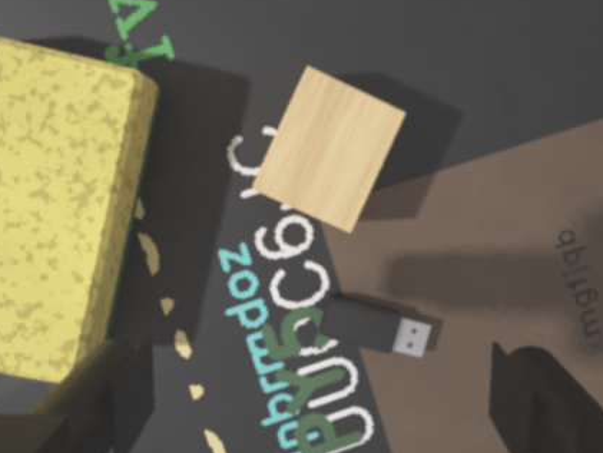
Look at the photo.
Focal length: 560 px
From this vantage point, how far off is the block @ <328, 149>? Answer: Approx. 6.7 inches.
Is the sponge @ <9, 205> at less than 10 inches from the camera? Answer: Yes.
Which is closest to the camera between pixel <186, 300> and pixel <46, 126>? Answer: Pixel <46, 126>.
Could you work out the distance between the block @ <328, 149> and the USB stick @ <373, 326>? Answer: Approx. 2.6 inches.
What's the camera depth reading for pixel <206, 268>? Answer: Approx. 7.9 inches.
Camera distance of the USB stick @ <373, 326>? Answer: Approx. 7.8 inches.
